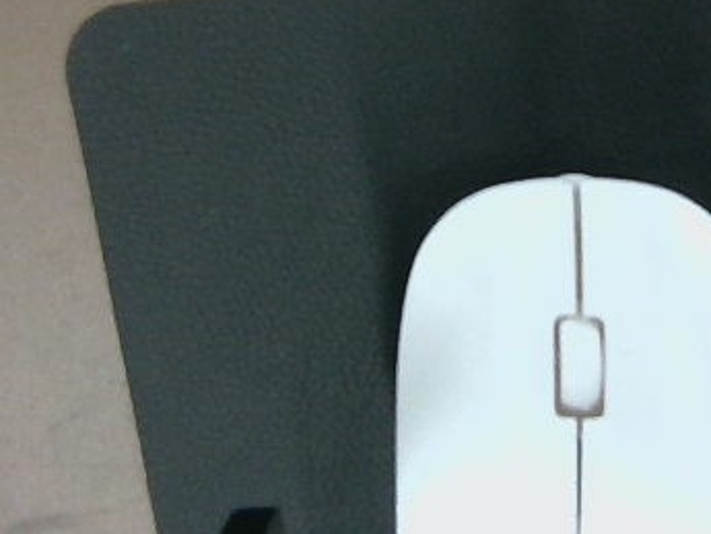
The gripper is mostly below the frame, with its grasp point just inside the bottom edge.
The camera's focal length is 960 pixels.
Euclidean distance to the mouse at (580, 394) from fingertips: 2.6 cm
